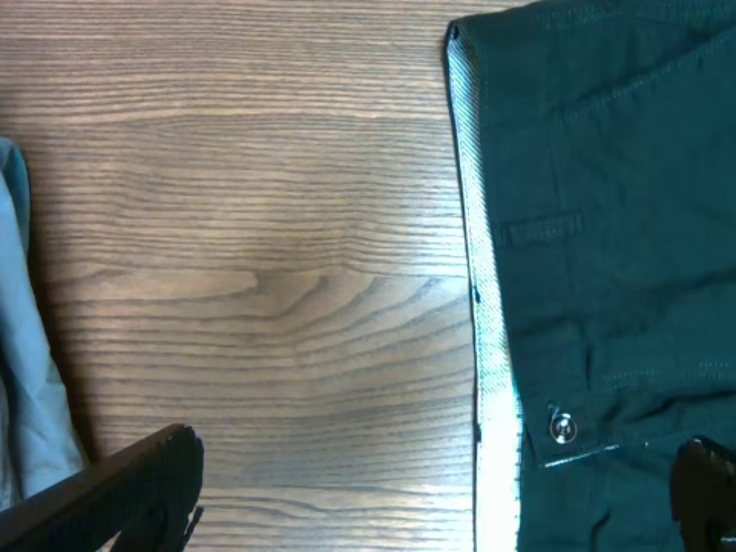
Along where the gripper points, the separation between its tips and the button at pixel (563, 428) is fifteen centimetres.
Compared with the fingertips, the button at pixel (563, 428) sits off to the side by seven centimetres to the right.
